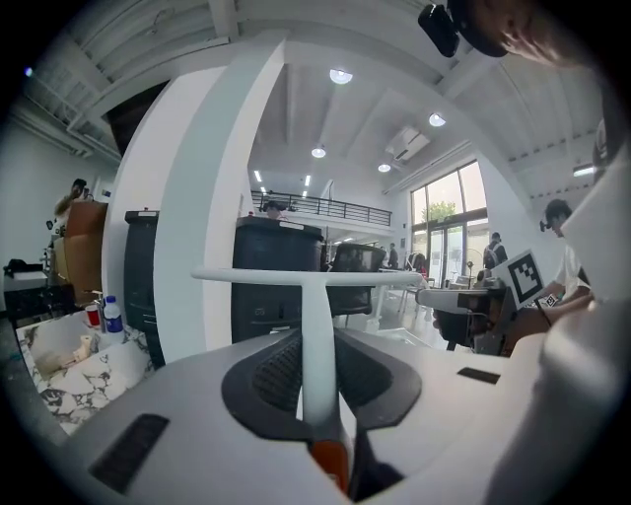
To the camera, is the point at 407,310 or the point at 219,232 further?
the point at 407,310

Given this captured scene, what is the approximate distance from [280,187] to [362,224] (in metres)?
4.00

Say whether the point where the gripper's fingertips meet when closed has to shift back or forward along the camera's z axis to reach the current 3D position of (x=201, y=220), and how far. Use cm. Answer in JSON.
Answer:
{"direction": "forward", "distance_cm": 26.8}

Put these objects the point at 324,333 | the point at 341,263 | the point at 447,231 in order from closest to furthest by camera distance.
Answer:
1. the point at 324,333
2. the point at 341,263
3. the point at 447,231

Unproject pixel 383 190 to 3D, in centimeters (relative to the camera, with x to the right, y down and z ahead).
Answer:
(303.4, -282.2, 606.0)

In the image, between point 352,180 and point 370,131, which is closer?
point 370,131

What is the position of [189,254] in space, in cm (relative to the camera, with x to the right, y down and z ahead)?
(-38.0, 0.5, 37.0)

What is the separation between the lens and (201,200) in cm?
37.7

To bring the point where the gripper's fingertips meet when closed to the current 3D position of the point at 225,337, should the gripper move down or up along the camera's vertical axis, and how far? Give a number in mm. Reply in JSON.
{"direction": "down", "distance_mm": 305}

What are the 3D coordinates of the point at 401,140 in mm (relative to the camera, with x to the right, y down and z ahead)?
(2811, -3692, 3749)

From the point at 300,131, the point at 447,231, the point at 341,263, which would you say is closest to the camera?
the point at 341,263

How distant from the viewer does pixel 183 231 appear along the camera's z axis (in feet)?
1.20

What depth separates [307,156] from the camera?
213.60 inches

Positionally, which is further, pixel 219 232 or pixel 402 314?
pixel 402 314

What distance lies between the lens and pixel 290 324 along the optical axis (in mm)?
783

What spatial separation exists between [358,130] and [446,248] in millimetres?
4974

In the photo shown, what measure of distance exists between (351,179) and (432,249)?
423.6cm

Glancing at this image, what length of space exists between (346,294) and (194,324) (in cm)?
105.9

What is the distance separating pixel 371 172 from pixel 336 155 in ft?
5.72

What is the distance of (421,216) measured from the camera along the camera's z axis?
4977 mm

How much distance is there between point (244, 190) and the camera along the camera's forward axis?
250.5cm

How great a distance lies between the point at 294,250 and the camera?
798mm

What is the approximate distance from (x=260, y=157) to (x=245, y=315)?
21.478ft

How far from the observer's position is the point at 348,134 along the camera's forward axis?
441.7 centimetres

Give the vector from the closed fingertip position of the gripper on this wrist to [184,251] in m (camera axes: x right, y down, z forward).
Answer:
(-0.407, -0.061, 0.257)

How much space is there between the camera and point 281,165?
550.2 centimetres

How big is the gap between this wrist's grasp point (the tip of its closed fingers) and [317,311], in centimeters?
1.6
